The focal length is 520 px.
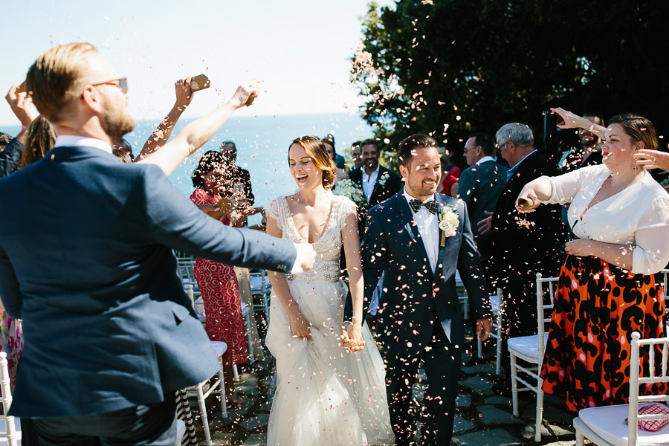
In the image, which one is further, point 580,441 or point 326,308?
point 326,308

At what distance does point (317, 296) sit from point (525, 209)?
4.91 feet

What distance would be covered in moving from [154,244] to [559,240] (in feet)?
12.7

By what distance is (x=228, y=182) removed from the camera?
526cm

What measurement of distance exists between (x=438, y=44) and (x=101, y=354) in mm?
10491

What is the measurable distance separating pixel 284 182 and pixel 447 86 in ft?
25.9

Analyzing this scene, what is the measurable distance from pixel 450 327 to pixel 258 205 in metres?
3.32

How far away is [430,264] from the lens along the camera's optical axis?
3316 millimetres

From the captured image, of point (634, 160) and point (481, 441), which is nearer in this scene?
point (634, 160)

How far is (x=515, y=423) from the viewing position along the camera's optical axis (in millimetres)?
4059

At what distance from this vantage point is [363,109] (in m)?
6.38

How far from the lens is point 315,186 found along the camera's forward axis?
3648mm

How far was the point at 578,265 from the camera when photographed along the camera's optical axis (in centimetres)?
336

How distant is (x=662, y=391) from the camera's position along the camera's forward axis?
120 inches

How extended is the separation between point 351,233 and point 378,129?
37.9 ft

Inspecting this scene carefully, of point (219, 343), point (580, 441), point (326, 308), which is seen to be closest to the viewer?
point (580, 441)

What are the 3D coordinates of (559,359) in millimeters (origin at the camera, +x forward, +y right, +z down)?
(3475, 1515, 919)

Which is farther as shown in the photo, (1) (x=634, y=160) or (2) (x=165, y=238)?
(1) (x=634, y=160)

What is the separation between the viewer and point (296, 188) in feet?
13.1

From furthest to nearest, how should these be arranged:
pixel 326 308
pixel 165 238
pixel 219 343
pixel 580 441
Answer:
pixel 219 343 > pixel 326 308 > pixel 580 441 > pixel 165 238

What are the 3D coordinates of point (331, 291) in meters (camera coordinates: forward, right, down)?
(3.60, -0.02, 0.48)

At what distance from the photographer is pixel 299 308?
3557 mm

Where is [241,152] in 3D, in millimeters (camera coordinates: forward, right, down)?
(5961, -1070, -812)
